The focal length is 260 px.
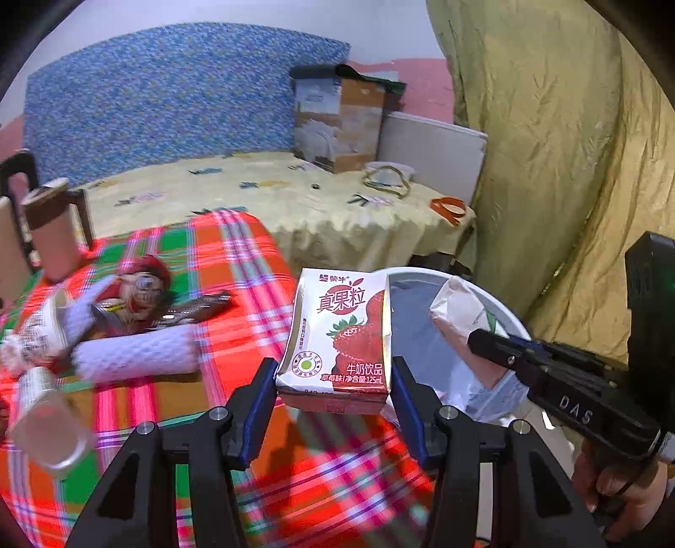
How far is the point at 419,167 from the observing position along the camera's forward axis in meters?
1.134

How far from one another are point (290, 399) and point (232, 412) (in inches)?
1.61

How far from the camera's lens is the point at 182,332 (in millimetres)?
165

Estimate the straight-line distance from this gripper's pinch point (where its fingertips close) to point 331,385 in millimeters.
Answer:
25

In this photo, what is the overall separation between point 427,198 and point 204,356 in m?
1.002

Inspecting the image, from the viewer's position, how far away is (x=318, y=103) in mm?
1027

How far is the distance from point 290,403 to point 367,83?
4.420ft

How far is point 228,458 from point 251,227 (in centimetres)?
37.1

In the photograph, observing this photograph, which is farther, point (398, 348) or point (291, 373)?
point (398, 348)

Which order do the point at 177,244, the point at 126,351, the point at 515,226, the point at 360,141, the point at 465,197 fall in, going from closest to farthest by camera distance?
1. the point at 126,351
2. the point at 177,244
3. the point at 515,226
4. the point at 465,197
5. the point at 360,141

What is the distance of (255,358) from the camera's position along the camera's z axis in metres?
0.198

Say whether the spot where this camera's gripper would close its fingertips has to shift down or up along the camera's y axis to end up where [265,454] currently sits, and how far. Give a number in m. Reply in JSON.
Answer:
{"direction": "down", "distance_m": 0.067}

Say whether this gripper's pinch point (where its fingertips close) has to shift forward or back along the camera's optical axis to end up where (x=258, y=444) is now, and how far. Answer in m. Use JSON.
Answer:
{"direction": "back", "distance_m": 0.055}

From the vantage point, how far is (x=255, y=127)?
1.176m

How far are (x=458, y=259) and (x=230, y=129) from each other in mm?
1323

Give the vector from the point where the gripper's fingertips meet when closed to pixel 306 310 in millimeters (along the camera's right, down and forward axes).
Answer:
(-14, -27, 2)

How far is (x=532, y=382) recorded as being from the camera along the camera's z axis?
0.317ft

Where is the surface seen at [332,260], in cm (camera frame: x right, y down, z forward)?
(-0.7, -9.1, 67.2)

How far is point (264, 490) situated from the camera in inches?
4.73

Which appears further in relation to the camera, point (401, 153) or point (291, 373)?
point (401, 153)

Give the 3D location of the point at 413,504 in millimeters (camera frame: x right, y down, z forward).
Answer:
(50, 134, 121)

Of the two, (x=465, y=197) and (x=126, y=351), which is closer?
(x=126, y=351)

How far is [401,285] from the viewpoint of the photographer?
0.344 m

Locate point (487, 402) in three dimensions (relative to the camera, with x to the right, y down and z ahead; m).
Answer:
(0.204, 0.144, 0.282)

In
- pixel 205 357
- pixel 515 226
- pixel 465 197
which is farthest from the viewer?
pixel 465 197

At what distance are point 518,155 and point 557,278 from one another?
498 millimetres

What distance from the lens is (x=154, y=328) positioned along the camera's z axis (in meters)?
0.189
